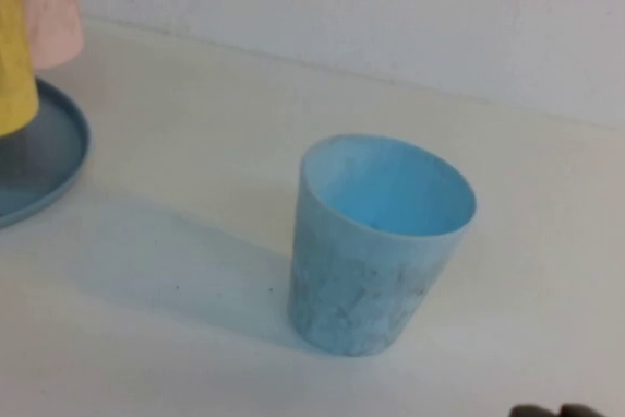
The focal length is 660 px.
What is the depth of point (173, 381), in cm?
29.6
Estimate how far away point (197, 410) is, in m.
0.287
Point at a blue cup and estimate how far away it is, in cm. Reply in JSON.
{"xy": [381, 245], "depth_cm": 26.0}
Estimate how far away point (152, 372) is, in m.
0.297
